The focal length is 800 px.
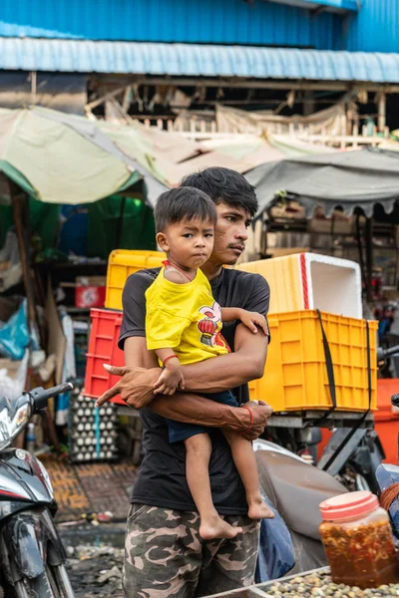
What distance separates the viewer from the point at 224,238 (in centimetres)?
257

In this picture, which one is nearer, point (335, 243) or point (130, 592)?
point (130, 592)

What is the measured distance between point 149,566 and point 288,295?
2.78 metres

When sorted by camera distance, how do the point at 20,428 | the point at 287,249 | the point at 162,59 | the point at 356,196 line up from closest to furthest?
the point at 20,428 → the point at 356,196 → the point at 287,249 → the point at 162,59

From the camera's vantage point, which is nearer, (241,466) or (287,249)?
(241,466)

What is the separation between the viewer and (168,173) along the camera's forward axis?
8.14 meters

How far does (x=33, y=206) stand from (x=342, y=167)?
3701 mm

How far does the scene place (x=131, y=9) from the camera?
13.7 m

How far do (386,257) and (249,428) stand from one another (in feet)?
27.7

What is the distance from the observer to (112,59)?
12055 millimetres

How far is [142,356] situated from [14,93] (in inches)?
389

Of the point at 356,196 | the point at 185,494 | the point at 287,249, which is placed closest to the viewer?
the point at 185,494

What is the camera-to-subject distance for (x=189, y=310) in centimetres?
238

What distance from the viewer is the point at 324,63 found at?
12758 millimetres

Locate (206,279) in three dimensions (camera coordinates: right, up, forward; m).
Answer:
(0.02, 0.06, 2.54)

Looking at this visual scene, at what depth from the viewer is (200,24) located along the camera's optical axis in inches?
557

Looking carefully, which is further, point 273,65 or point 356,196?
point 273,65

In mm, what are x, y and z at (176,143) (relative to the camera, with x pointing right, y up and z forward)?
(-276, 1841, 9469)

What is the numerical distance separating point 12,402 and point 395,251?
7.58 meters

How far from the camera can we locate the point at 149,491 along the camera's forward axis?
2.46m

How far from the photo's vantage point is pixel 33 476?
150 inches

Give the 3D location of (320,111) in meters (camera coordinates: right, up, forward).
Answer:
(1.99, 3.09, 13.19)

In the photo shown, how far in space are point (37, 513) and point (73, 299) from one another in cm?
586
